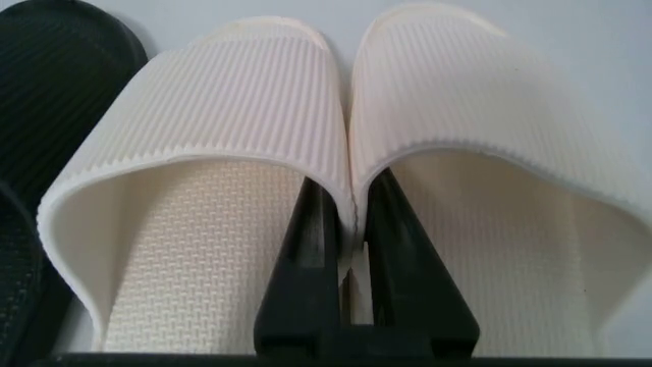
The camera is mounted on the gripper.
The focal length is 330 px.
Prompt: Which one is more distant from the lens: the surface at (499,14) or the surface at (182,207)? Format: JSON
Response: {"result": "surface at (499,14)"}

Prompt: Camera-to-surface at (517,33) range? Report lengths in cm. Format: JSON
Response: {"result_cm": 18.9}

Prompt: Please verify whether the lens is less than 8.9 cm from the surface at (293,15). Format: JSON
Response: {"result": false}

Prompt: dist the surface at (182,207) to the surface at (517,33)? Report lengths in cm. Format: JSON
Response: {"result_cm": 20.2}

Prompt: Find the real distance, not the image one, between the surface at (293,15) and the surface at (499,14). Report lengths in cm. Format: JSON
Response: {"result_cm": 11.3}

